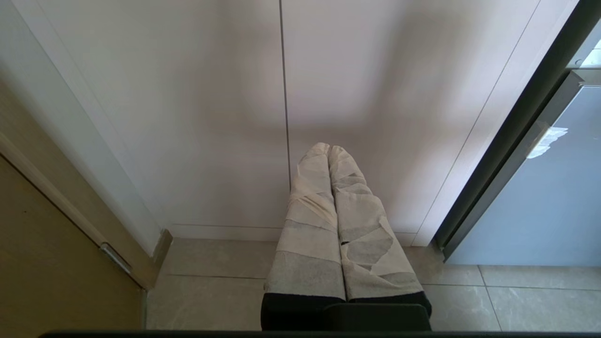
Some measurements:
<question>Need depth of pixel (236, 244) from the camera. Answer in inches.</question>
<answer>It's about 48.4 inches away.</answer>
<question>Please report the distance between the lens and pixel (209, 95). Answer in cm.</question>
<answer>Somewhere near 71.3 centimeters.</answer>
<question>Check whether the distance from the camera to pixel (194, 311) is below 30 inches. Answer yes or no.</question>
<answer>no</answer>
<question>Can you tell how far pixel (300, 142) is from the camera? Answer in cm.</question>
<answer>I'd estimate 82.4 centimeters.</answer>
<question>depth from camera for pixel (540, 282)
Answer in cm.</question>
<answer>Its depth is about 113.9 centimeters.</answer>
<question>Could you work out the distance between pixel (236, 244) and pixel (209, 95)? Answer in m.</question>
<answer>~0.696 meters</answer>
